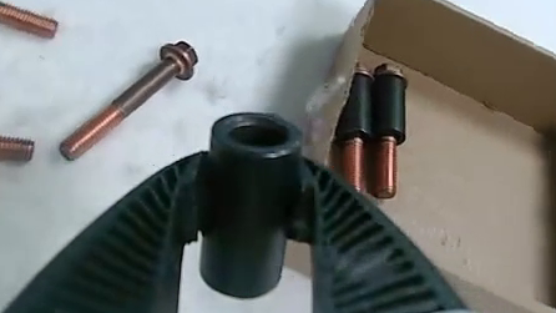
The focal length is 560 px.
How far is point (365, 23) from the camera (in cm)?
26.2
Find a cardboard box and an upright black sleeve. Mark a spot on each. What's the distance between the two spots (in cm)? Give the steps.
Cardboard box: pixel (499, 54), depth ≈ 29.5 cm
Upright black sleeve: pixel (247, 217), depth ≈ 11.9 cm
Difference in the image plane ≈ 13.1 cm
Depth difference = 29.5 − 11.9 = 17.6 cm
Straight-line distance = √(difference in the image plane² + depth difference²) = √(13.1² + 17.6²) = 21.9 cm
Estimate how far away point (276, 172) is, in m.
0.115
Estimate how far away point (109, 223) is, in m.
0.104
